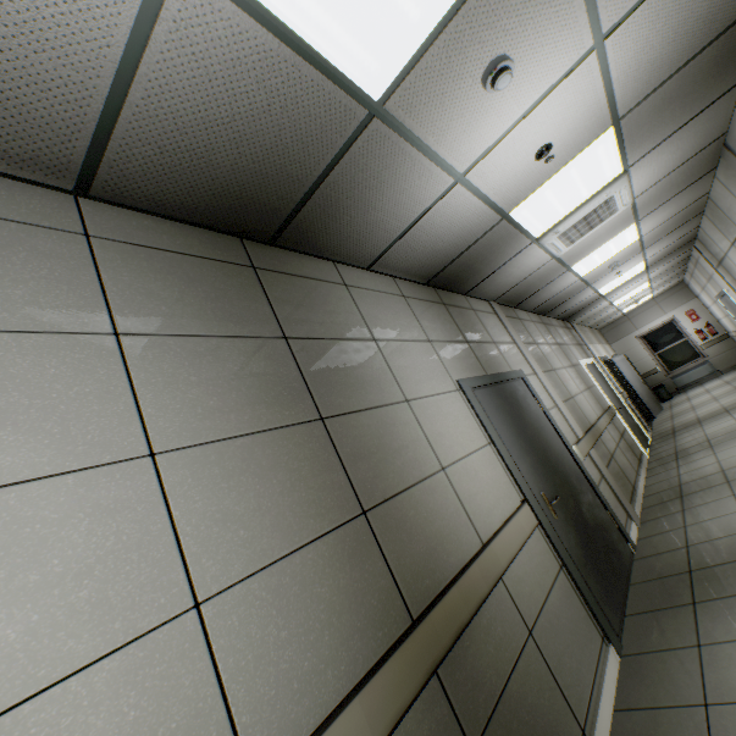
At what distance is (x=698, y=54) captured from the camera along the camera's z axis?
268 centimetres

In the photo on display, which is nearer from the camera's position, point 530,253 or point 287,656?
point 287,656

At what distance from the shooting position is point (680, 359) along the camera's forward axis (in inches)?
545

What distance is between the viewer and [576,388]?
21.3 feet

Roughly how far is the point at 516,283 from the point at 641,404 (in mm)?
8607

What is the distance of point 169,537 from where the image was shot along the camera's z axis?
122 cm

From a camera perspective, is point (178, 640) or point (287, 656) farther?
point (287, 656)

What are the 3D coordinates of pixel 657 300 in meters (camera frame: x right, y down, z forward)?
(10.48, -2.44, 14.04)

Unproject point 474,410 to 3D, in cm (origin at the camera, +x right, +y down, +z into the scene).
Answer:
(88, 35, 323)

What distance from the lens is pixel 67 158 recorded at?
1499 millimetres

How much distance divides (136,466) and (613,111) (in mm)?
3740

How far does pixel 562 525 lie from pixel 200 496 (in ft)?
9.71

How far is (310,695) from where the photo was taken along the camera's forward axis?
4.15 feet

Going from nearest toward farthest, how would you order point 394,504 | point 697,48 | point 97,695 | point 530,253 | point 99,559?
1. point 97,695
2. point 99,559
3. point 394,504
4. point 697,48
5. point 530,253

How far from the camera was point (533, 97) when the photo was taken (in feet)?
7.63

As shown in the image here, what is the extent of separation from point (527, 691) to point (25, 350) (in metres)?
2.57

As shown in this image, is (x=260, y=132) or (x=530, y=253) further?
(x=530, y=253)

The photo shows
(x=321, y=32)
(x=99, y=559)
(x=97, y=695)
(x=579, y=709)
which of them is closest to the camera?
(x=97, y=695)

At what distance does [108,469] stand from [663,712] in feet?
9.78

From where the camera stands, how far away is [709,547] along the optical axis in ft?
11.3

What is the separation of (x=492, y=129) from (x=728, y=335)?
49.2 feet

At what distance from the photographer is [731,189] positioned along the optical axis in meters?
4.99

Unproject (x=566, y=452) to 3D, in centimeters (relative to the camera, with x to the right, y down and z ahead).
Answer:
(219, 92, 430)
